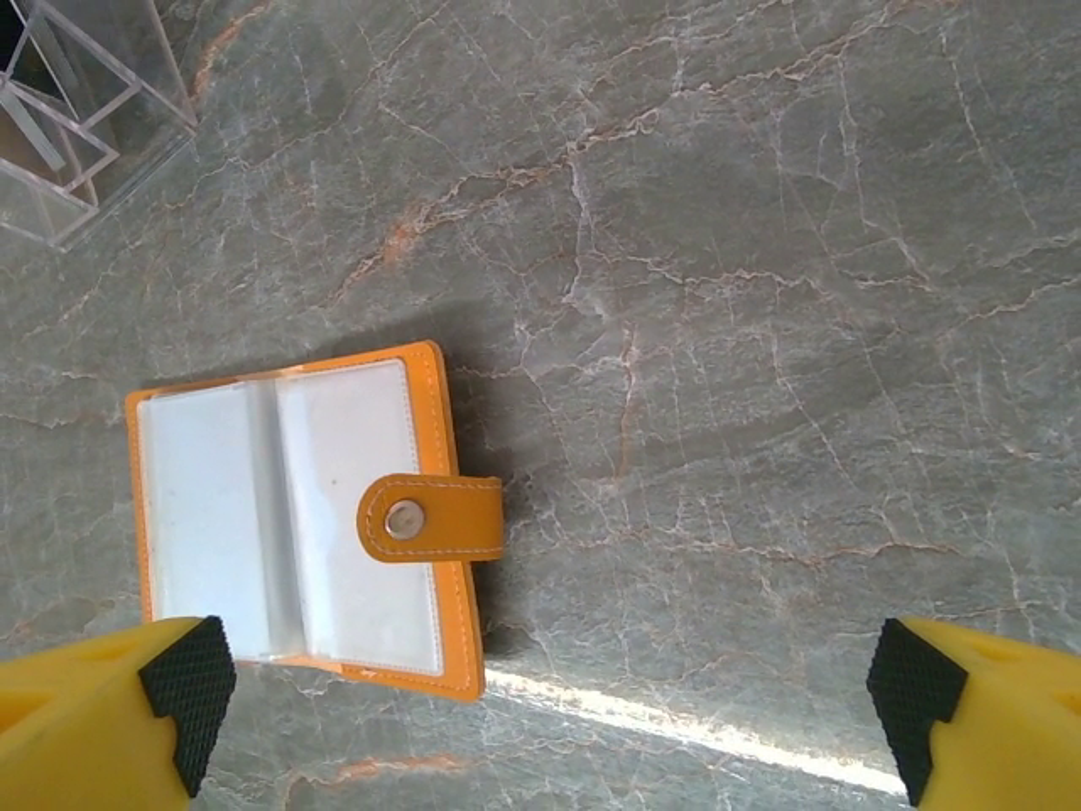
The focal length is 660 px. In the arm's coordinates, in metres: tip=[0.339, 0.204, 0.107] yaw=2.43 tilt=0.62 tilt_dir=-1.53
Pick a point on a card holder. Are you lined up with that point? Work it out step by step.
Card holder: pixel (309, 514)
Going straight down, the gripper lands at: (698, 527)
Gap right in the image ≈ -0.125 m
Gap up in the image ≈ -0.005 m
Image right, in the arm's axes = (cos(yaw), sin(yaw)) = (cos(2.43), sin(2.43)) = (-0.757, 0.653)
Image up, in the arm's axes = (-sin(yaw), cos(yaw)) = (-0.653, -0.757)
Move = gap right · image right + gap up · image up = -0.125 · (-0.757, 0.653) + (-0.005) · (-0.653, -0.757) = (0.098, -0.078) m
Goal = tip + move = (0.339, 0.204) + (0.098, -0.078) = (0.437, 0.126) m
Length of the move = √(0.098² + (-0.078)²) = 0.125 m
Lined up (within 0.02 m)? 0.125 ≥ 0.02, so no
